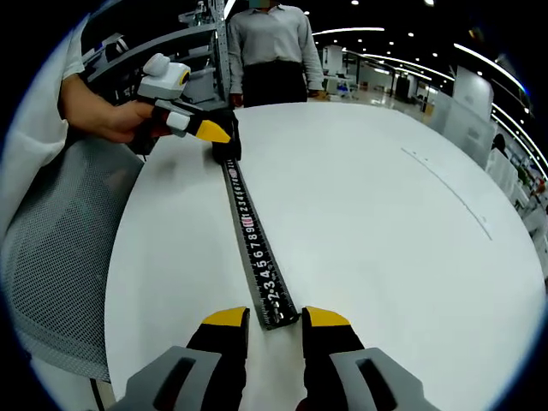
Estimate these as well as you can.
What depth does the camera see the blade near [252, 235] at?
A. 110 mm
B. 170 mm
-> B
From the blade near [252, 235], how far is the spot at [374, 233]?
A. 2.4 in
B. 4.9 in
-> B
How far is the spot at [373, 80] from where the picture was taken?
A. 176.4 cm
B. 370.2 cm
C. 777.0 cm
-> B
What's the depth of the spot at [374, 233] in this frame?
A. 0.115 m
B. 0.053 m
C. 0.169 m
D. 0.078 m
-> C
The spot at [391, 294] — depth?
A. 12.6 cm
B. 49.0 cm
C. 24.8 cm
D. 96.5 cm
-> A
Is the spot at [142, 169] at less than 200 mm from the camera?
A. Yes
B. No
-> B
